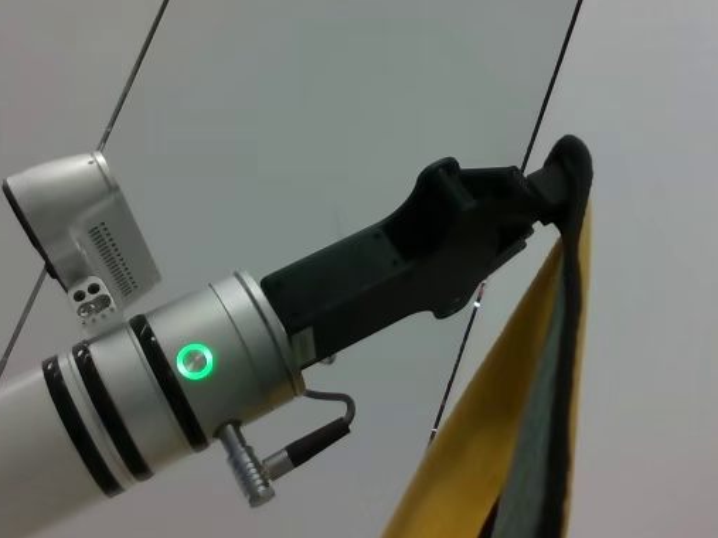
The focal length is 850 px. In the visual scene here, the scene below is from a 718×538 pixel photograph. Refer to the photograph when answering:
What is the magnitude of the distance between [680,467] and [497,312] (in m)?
0.22

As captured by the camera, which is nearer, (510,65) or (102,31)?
(102,31)

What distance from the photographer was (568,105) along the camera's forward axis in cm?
87.3

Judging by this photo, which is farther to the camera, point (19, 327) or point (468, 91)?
point (468, 91)

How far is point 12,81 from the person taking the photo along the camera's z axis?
0.68 meters

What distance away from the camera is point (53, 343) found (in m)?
0.69

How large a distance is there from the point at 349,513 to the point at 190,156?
0.35 m

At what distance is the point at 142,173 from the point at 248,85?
12.6cm

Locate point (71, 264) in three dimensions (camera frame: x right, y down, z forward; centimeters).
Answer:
(-10.5, -0.2, 31.6)

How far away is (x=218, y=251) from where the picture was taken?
0.75m

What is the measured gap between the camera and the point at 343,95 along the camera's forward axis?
80.5 centimetres

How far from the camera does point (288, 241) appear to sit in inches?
30.47

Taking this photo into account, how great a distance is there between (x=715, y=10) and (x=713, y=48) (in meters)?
0.04

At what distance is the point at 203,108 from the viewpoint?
74.7 centimetres

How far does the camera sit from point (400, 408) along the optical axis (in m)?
0.81

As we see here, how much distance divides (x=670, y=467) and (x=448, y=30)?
1.504 ft

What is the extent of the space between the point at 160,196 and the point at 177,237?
0.04m

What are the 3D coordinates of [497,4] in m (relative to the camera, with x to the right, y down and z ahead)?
(0.142, -0.270, 0.882)

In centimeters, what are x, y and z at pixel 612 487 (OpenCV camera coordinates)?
(21.7, 18.8, 74.0)

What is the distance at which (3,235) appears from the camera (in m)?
0.67
